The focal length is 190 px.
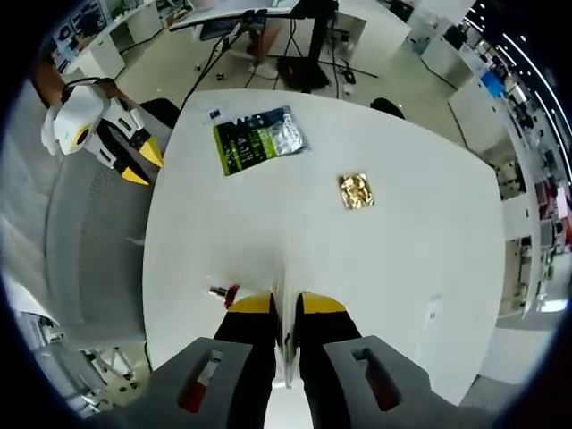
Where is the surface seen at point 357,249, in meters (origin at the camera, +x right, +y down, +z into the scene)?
(0.116, 0.065, 0.298)

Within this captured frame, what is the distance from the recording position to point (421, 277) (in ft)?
0.979

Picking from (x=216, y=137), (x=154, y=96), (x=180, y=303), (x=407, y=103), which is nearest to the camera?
(x=180, y=303)

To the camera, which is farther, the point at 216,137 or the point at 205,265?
the point at 216,137

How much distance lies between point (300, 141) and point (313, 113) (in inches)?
3.25

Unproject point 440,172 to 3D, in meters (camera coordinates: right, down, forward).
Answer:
(0.391, -0.097, 0.362)

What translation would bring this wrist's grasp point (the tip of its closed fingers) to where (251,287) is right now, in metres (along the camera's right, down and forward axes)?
(-0.066, 0.062, 0.141)

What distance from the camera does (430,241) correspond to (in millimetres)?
317

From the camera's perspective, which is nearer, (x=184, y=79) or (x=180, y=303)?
(x=180, y=303)

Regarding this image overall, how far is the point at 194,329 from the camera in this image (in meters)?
0.241

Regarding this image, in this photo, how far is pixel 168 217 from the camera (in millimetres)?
278

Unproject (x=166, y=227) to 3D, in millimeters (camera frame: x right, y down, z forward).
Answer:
(-205, 28, 274)

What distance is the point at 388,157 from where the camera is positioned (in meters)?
0.347

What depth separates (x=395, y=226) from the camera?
0.315 meters

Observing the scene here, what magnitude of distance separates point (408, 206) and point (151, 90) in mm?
2112

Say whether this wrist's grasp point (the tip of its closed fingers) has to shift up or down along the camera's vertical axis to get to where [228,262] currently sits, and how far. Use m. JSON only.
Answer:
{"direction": "down", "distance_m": 0.024}

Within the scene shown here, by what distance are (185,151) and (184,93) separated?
1.409 meters

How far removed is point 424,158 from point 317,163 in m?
0.291

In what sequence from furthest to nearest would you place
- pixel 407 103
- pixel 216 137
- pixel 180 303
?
pixel 407 103 > pixel 216 137 > pixel 180 303

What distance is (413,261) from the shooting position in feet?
0.997

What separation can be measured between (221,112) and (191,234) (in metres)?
0.246

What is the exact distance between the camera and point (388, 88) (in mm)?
1418

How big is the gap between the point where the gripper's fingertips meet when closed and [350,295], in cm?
19.8

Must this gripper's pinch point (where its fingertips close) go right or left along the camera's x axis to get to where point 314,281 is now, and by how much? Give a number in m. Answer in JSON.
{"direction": "right", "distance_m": 0.030}

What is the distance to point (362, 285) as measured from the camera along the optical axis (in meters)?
0.286

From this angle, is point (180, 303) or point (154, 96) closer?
point (180, 303)

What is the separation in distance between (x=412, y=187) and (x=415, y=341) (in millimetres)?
345
